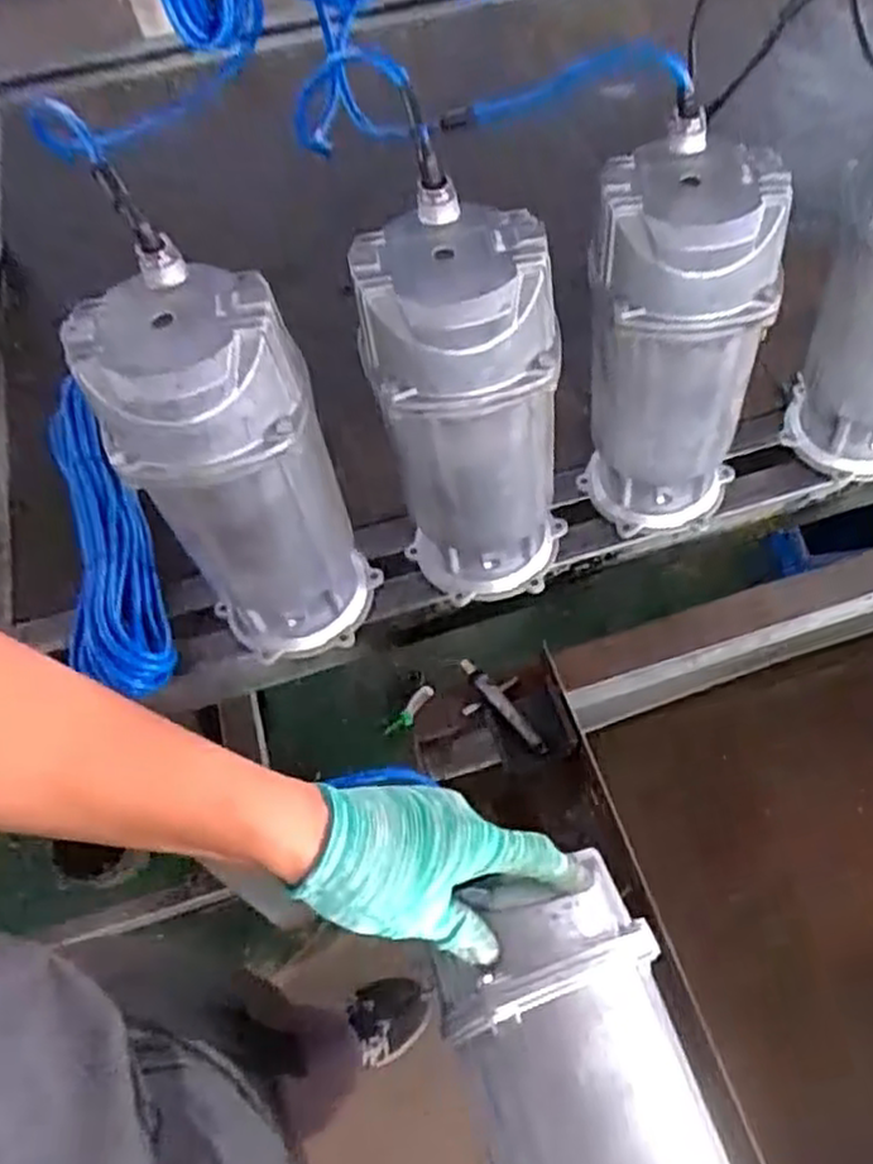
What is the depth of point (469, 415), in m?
0.59
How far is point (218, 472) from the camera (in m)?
0.57
